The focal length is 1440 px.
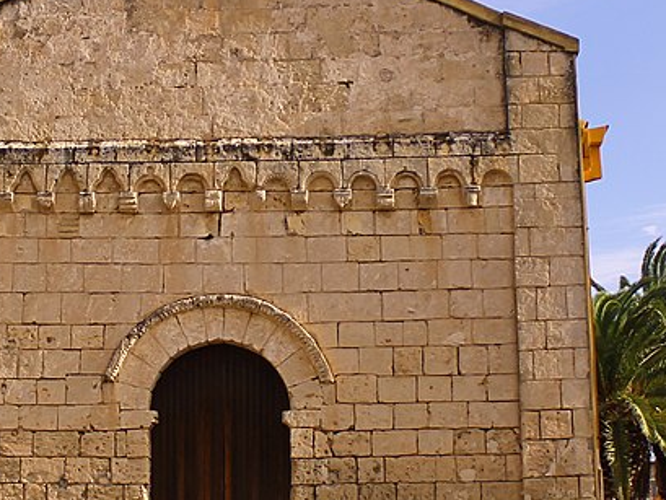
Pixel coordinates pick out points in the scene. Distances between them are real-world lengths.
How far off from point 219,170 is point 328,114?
3.79ft

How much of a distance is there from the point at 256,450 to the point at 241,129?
9.73ft

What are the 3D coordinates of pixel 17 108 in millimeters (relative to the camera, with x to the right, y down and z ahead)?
(-2994, -1344, 13470)

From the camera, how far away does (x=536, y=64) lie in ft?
44.0

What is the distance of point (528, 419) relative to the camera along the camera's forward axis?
41.7 feet

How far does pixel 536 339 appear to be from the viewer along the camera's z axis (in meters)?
12.8

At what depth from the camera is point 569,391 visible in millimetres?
12704

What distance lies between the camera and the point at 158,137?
13336mm

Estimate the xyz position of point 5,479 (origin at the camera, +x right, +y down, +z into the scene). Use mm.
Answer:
(-2926, 2053, 12720)

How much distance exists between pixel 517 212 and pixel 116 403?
400cm

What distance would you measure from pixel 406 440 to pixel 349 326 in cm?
114

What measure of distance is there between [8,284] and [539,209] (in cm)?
490

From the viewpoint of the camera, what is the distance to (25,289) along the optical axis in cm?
1310

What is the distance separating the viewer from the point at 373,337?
1297 centimetres

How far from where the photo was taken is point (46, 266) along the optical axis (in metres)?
13.1

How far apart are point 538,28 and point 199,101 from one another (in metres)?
3.22

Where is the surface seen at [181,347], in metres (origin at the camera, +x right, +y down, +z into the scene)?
(-1.37, 0.88, 12.91)

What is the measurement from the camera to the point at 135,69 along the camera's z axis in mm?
13484
